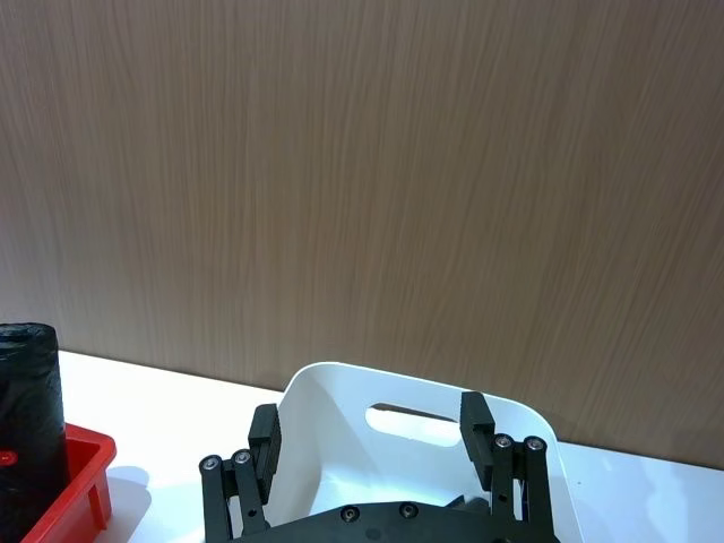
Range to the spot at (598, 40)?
30.9cm
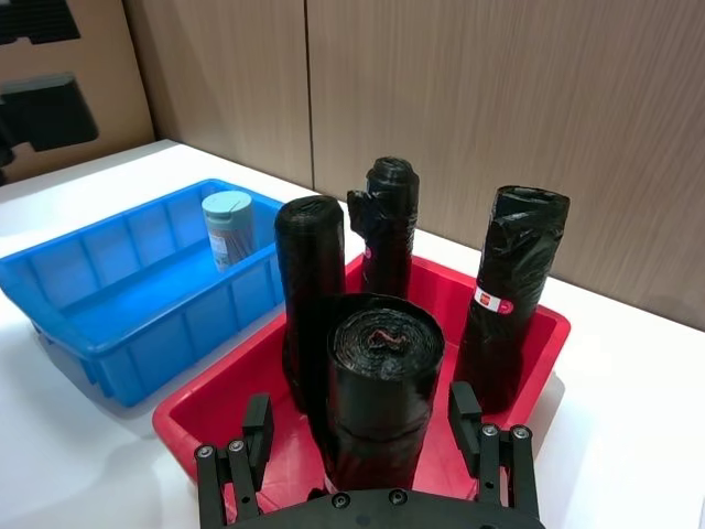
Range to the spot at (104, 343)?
29.0cm
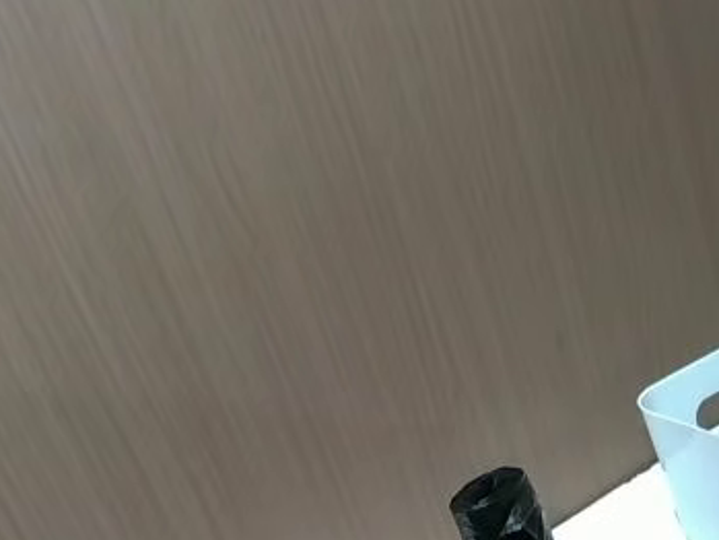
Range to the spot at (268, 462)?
54.7cm
